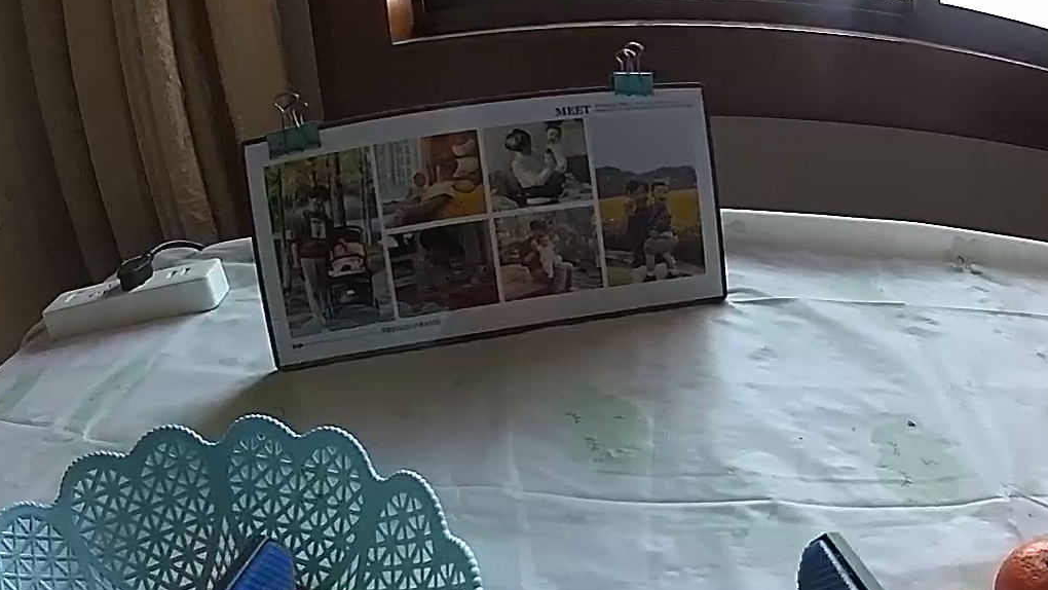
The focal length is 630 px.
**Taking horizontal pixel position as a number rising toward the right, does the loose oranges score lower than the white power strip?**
no

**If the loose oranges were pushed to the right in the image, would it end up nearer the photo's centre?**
no

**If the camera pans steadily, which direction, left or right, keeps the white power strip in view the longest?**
left

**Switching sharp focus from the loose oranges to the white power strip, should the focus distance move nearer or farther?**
farther

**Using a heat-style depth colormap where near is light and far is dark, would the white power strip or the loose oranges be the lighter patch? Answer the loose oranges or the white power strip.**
the loose oranges

